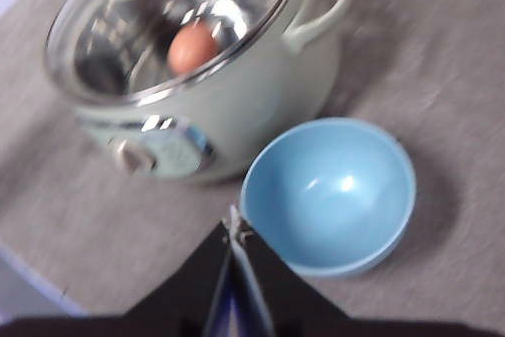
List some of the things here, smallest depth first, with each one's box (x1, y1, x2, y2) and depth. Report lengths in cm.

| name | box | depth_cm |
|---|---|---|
| blue bowl | [240, 118, 415, 276] | 35.9 |
| brown egg | [167, 21, 218, 75] | 41.3 |

